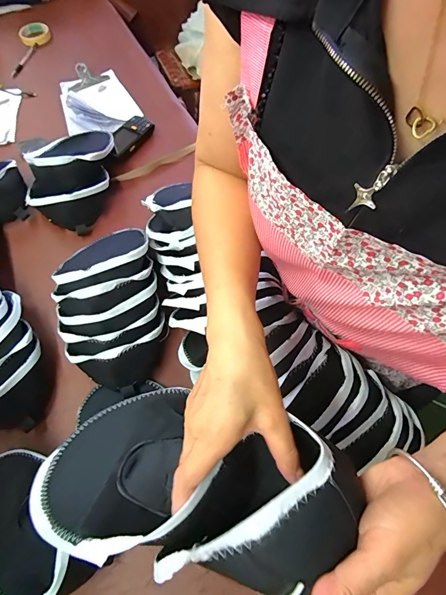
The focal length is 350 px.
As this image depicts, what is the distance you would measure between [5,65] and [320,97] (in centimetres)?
110.1

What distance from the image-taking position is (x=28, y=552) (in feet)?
1.555

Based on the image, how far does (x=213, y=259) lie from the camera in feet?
1.163

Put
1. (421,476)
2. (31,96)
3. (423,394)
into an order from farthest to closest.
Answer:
(31,96), (423,394), (421,476)

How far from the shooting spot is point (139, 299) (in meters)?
0.553

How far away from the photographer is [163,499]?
0.349 m

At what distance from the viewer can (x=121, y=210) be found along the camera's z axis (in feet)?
2.465

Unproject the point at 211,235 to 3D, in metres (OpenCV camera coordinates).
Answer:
(-0.013, -0.066, 0.370)

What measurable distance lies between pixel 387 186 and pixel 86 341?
47.0 cm

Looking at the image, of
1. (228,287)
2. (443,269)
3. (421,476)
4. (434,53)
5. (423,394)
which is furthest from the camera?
(423,394)

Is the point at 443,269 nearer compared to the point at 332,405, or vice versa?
the point at 443,269

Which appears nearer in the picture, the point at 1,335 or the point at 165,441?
the point at 165,441

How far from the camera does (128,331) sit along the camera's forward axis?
535 millimetres

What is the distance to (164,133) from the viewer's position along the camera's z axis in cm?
85.8

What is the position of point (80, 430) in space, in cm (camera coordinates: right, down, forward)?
(-17.5, 16.3, 42.5)

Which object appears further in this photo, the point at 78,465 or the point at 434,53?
the point at 78,465

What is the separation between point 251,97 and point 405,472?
0.300 m

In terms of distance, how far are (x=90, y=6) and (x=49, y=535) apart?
1337mm

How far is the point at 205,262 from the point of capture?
37.0 cm

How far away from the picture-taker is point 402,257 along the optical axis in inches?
8.44

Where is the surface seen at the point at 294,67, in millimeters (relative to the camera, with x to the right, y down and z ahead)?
(44, -141, 212)

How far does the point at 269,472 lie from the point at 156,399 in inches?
5.96

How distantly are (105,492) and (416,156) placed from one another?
402 millimetres
